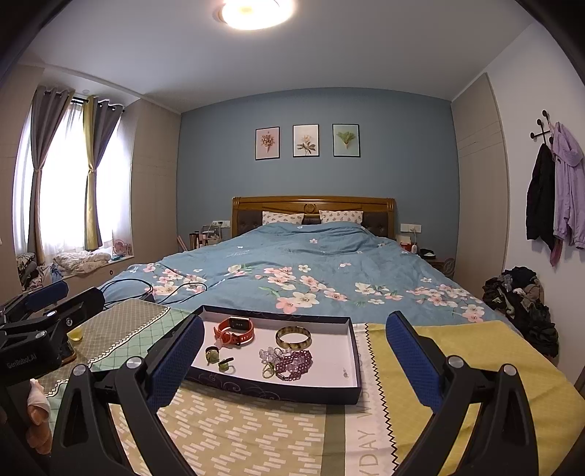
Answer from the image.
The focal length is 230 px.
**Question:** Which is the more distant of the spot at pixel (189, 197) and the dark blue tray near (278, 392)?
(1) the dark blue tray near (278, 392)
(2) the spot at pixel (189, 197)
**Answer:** (2) the spot at pixel (189, 197)

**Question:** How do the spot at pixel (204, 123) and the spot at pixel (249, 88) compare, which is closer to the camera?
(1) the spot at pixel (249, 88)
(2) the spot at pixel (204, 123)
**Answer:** (1) the spot at pixel (249, 88)

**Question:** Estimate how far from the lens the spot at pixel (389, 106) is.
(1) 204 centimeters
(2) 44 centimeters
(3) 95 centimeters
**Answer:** (1) 204 centimeters

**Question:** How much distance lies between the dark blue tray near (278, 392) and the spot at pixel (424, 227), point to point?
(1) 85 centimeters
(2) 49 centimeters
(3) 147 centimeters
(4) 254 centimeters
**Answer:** (4) 254 centimeters

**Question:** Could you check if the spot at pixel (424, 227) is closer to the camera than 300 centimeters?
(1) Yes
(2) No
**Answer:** (1) Yes

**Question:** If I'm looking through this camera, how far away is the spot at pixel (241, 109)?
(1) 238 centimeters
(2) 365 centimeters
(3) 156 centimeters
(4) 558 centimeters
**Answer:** (1) 238 centimeters

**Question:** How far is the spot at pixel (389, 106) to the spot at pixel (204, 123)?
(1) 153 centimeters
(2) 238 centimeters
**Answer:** (2) 238 centimeters

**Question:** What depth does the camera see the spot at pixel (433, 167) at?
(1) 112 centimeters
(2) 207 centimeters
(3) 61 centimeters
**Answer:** (2) 207 centimeters

